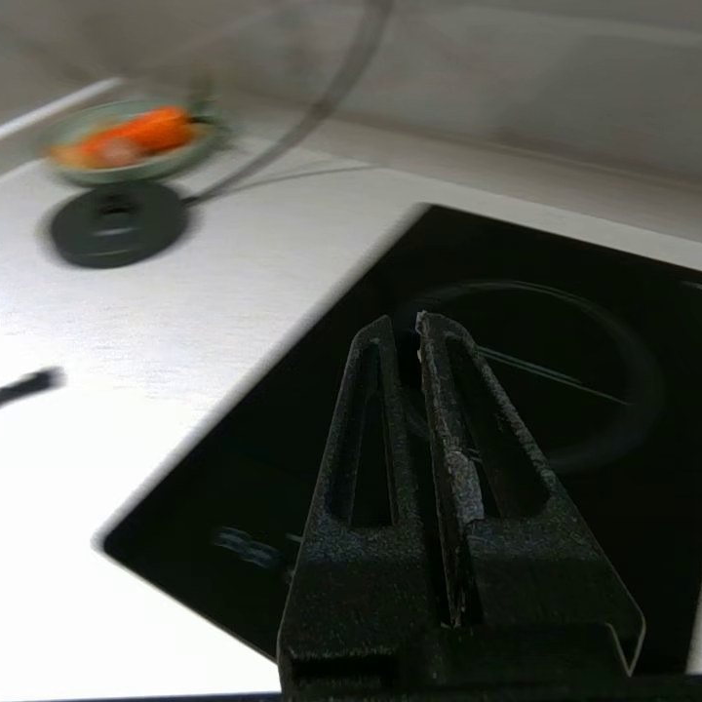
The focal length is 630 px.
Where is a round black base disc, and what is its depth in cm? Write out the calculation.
Pixel: (122, 222)
Edges: (51, 238), (186, 211)
Span in pixels = sqrt((186 - 51)^2 + (238 - 211)^2) = 138 px
Real span ≈ 12.6 cm
Depth = focal length * real span / span in pixels = 630 * 12.6 / 138 = 57.5 cm
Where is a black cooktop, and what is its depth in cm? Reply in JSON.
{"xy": [607, 328], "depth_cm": 46.3}
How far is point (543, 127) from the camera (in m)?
0.579
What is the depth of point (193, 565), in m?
0.343
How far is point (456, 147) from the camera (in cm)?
63.5
